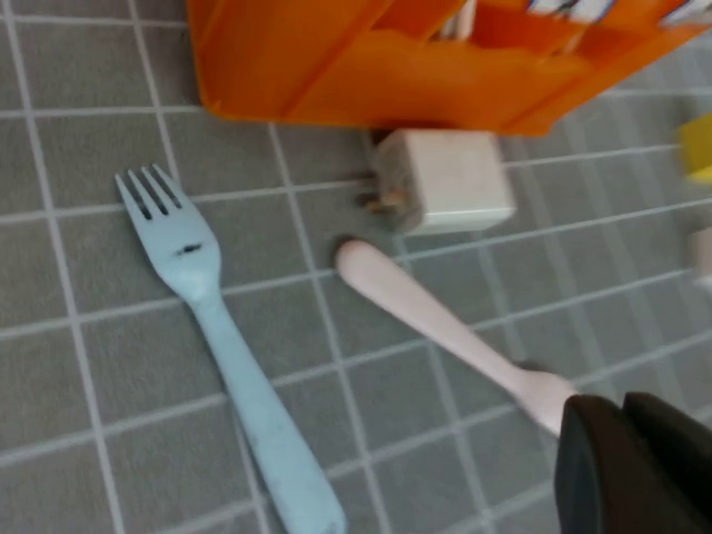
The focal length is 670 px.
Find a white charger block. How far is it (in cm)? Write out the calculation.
Position in the image: (446, 177)
Endpoints: (380, 184), (505, 174)
Apparent size = √((505 − 380)² + (184 − 174)²) = 125 px
Actual size ≈ 6.4 cm
Depth = focal length × actual size ÷ apparent size = 670 × 6.4 ÷ 125 = 34.3 cm
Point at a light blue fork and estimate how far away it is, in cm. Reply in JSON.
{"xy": [179, 241], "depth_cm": 26.6}
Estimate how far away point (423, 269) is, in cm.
32.9
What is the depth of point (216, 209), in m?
0.29
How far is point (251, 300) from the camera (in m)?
0.28
